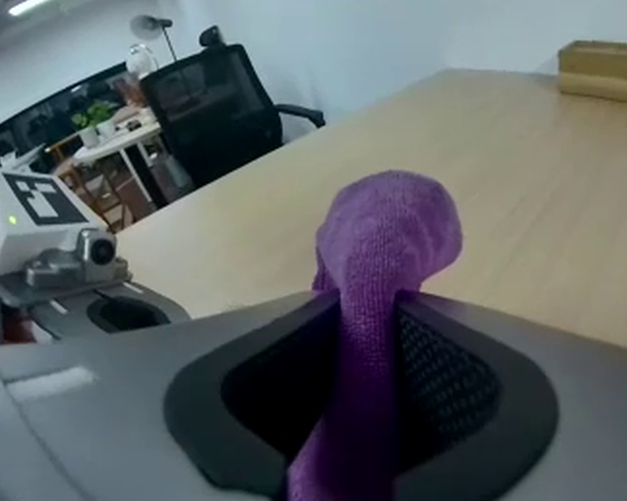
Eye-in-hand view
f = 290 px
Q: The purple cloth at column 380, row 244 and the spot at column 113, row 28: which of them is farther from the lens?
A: That's the spot at column 113, row 28.
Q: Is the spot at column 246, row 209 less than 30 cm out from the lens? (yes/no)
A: no
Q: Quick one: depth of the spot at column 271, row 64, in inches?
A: Its depth is about 62.0 in.
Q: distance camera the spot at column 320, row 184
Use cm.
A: 41.4 cm from the camera.
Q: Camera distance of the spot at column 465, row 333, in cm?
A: Close to 7.8 cm.
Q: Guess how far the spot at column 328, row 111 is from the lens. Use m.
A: Somewhere near 1.363 m.
